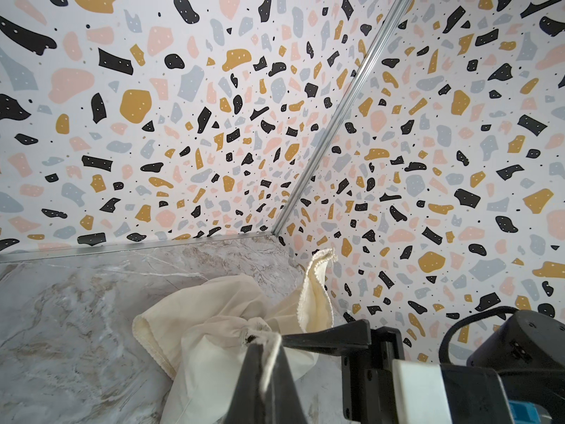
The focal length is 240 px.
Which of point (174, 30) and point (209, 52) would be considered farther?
point (209, 52)

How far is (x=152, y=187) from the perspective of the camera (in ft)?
1.851

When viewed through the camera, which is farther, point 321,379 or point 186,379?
point 321,379

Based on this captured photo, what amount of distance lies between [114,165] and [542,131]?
0.961 metres

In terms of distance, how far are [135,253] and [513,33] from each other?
3.442ft

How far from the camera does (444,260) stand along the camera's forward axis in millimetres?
705

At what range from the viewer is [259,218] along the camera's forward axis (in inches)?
36.34

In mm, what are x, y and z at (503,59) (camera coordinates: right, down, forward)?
(536, -347, 634)

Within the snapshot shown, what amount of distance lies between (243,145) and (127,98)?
0.304 meters

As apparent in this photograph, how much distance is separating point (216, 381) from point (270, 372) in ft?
1.102

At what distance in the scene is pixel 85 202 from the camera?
48.0 centimetres

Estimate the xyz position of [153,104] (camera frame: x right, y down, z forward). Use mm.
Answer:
(-262, -203, 469)

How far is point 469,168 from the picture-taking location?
0.671 m

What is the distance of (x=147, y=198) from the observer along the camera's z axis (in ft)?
1.877

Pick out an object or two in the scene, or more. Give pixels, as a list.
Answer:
- cord [274,352]

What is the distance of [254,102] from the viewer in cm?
62.3

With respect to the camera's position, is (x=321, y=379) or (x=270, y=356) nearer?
(x=270, y=356)

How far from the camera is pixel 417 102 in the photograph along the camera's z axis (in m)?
0.738
